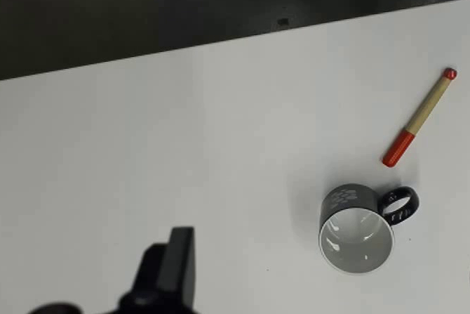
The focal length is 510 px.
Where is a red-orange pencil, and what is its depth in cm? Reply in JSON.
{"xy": [403, 140], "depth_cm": 64.5}
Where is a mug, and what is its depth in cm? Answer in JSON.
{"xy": [357, 240], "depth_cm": 66.7}
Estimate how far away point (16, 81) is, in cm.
74.3
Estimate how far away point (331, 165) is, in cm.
68.2
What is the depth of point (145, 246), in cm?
77.0
